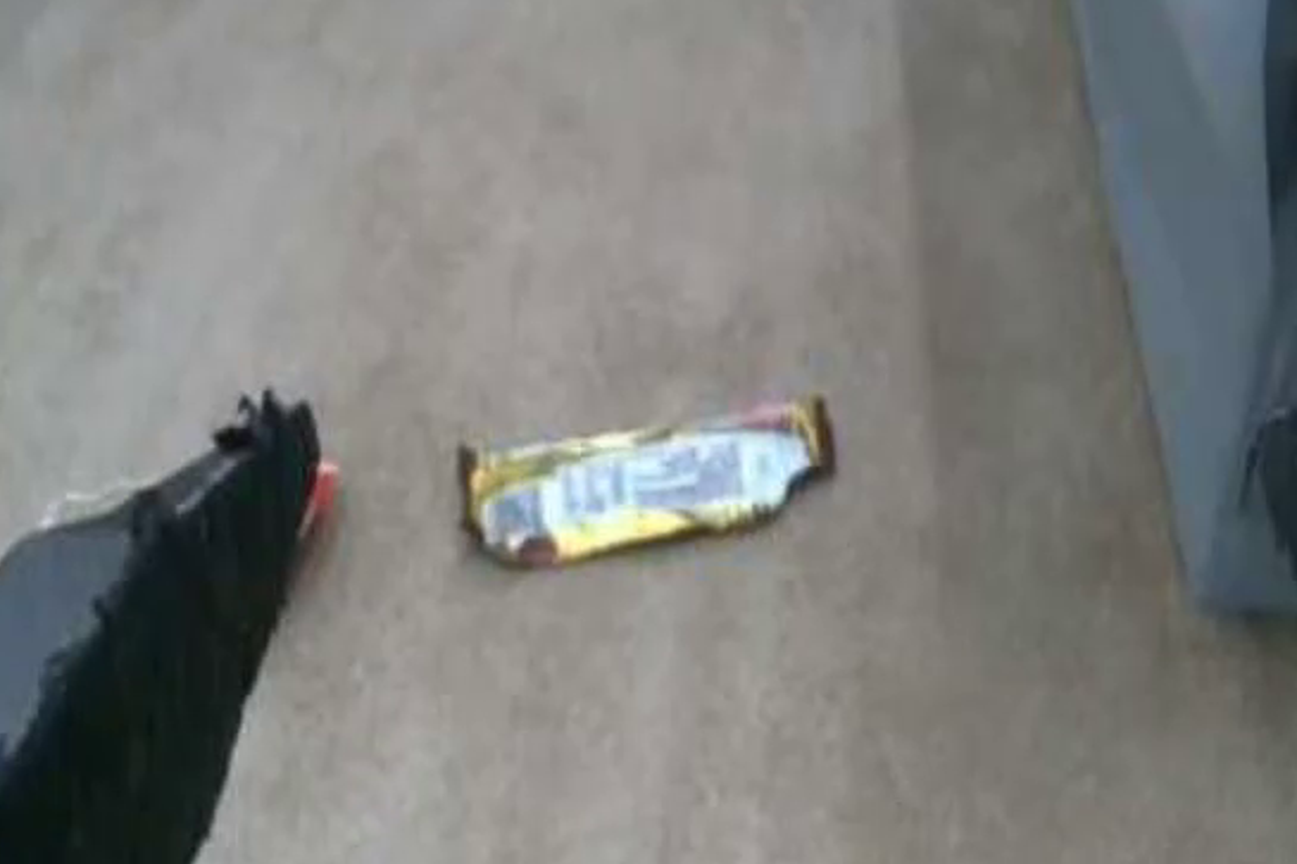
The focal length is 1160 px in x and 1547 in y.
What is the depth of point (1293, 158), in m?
0.372
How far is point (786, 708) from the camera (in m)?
0.550
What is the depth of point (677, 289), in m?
0.739
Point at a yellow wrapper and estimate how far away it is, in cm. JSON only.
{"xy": [646, 481], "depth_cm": 62.8}
